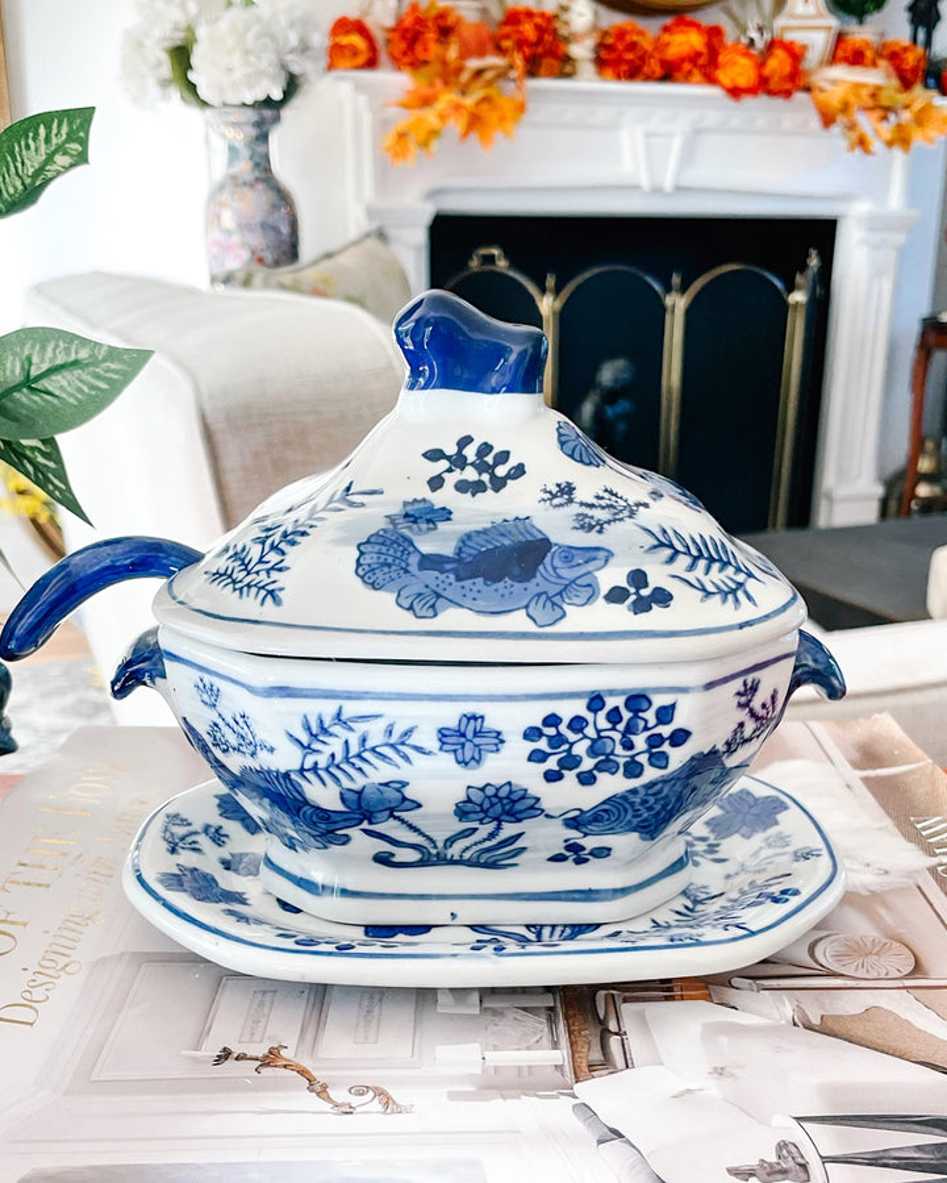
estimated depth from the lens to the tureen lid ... 55.9 cm.
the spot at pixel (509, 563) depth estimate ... 55.3 cm.
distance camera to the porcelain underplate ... 56.3 cm.
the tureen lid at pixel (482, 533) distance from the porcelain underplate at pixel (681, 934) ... 13.7 cm.
